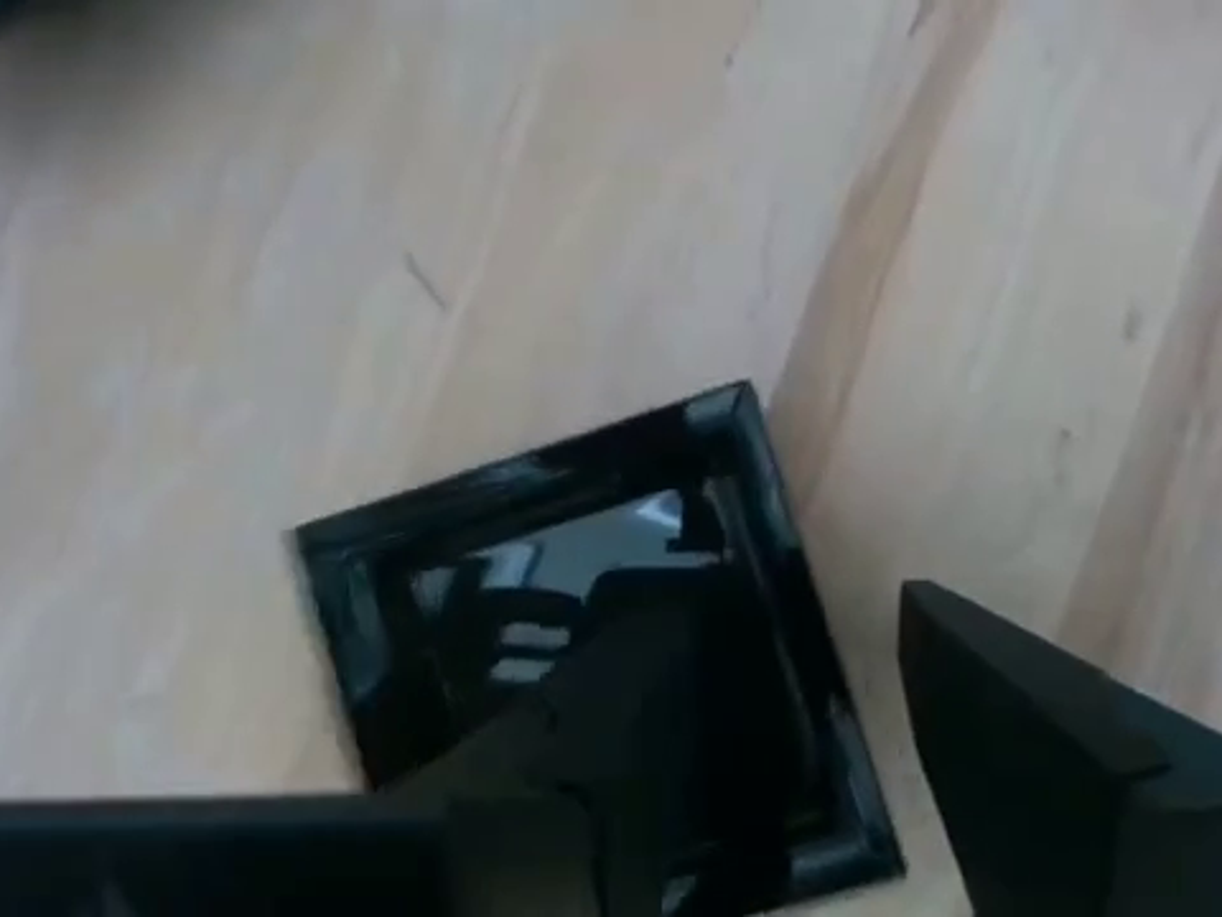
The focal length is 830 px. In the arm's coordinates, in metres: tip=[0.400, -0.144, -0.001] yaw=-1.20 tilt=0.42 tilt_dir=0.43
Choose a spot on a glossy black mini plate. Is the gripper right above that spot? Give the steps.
Glossy black mini plate: at (467, 574)
Where the gripper would land: (785, 610)
Gap right in the picture ≈ -0.040 m
Gap up in the picture ≈ 0.006 m
Picture right, in the arm's axes = (cos(yaw), sin(yaw)) = (cos(-1.20), sin(-1.20)) = (0.362, -0.932)
Picture up, in the arm's axes = (-sin(yaw), cos(yaw)) = (0.932, 0.362)
Move = gap right · picture right + gap up · picture up = -0.040 · (0.362, -0.932) + 0.006 · (0.932, 0.362) = (-0.009, 0.039) m
Goal = tip + move = (0.400, -0.144) + (-0.009, 0.039) = (0.391, -0.105) m
Length of the move = √((-0.009)² + 0.039²) = 0.040 m
Lined up (within 0.02 m)? 0.040 ≥ 0.02, so no
